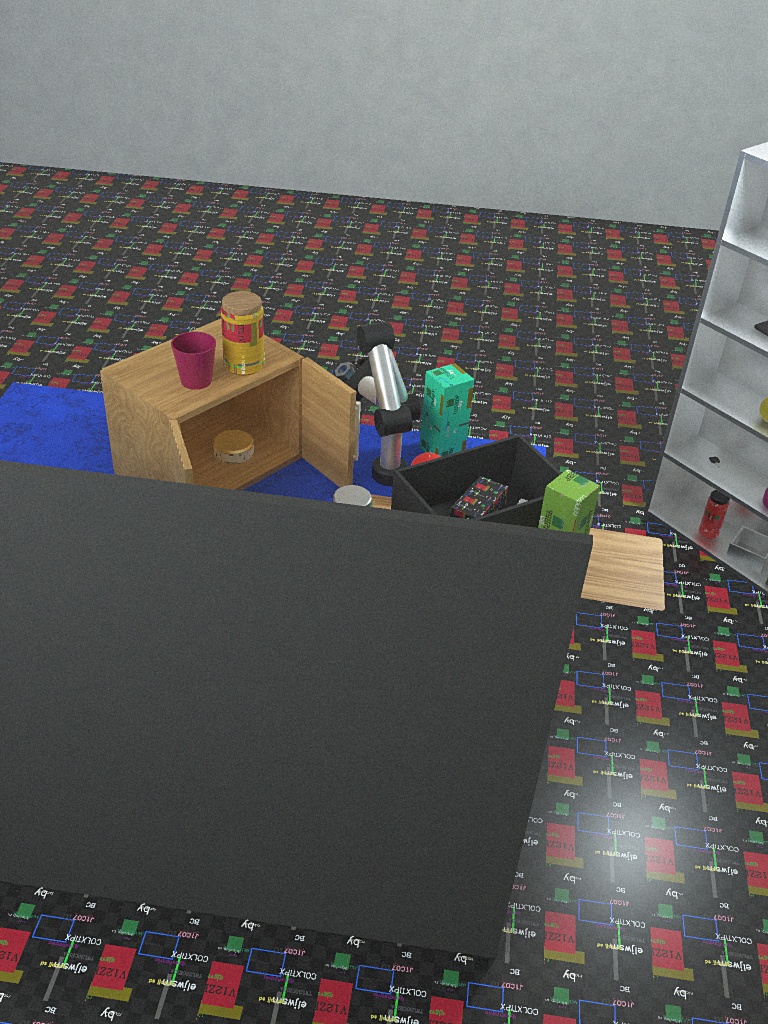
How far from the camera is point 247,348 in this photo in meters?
2.029

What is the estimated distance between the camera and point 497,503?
82.37 inches

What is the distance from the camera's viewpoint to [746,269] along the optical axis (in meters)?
2.823

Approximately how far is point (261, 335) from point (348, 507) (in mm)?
703

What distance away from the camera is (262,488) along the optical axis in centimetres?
220.1

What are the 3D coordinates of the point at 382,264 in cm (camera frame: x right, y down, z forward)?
(-0.6, -104.4, 445.2)

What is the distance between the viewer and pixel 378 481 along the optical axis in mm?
2225

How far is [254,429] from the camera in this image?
92.10 inches

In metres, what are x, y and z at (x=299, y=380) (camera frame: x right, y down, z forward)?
(-0.173, -0.269, 2.159)

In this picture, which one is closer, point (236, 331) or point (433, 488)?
point (236, 331)

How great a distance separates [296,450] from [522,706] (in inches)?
34.45

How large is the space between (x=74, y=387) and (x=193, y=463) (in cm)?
156.3

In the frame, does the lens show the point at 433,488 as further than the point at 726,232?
No

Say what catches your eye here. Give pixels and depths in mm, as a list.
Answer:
- can (233, 447): 2224 mm
- cup (194, 358): 1968 mm

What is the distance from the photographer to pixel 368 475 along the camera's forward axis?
225.4 cm

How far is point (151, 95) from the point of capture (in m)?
4.802

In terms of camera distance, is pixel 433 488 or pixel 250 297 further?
pixel 433 488

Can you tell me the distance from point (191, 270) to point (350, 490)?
2.607 metres
